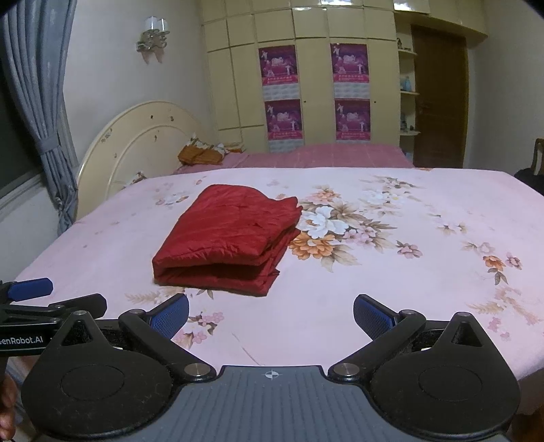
Could you estimate how far the surface at (228,213) is from the camera? In centimeters, please.
Answer:
Somewhere near 49.6 centimetres.
Can you measure the surface at (470,191) to the surface at (295,69)? In centimeters, please.
Answer:
~210.6 centimetres
Which sits further from the lens, the surface at (414,104) or the surface at (278,308)?
Answer:
The surface at (414,104), it's more distant.
How much distance separates the camera from the surface at (295,69)? In centimeters, please.
Answer:
Its depth is about 207.9 centimetres.
I need the actual distance from the surface at (247,129) to the surface at (218,172), not the on-screen one. In centimeters, please.
Answer:
I'd say 178.7 centimetres.
From this vantage point, how far off is the surface at (470,191)? In centimeters, please.
Answer:
61.6 centimetres, roughly.
